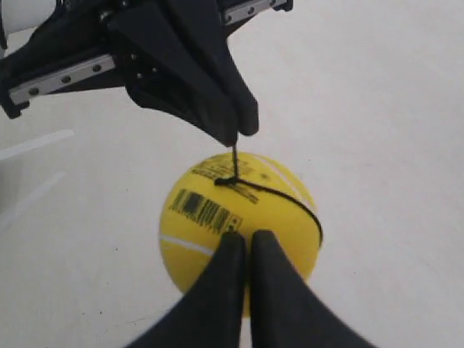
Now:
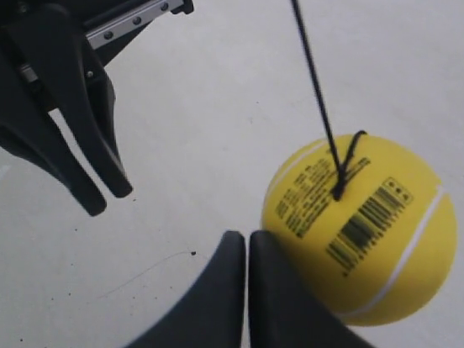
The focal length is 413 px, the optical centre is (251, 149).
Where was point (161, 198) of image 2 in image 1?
hidden
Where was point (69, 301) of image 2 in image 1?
[99, 319]
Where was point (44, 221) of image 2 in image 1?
[88, 234]
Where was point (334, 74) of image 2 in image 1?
[388, 148]
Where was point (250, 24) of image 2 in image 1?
[312, 84]
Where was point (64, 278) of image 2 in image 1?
[97, 295]
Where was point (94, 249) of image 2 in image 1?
[131, 272]
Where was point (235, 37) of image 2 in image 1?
[295, 93]
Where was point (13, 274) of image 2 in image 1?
[49, 280]
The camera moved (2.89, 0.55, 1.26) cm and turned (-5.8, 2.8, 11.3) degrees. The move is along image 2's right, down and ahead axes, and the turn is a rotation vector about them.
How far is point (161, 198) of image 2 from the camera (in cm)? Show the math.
In image 1: hidden, so can't triangulate
Estimated depth ≈ 35.6 cm
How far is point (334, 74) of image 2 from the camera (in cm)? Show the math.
In image 1: (388, 148)
Lens distortion: small
Without the rotation = (388, 148) rotated by (5.8, -2.8, -11.3) degrees = (360, 82)
Disparity in x = 360 - 334 = 26 px
Pixels from centre = 360 - 251 = 109 px
Depth = (focal length × move right - pixels from centre × move ahead) / disparity = (413 × 2.89 - 109 × 1.26) / 26 = (1193.57 - 137.34) / 26 = 1056.23 / 26 = 40.6 cm
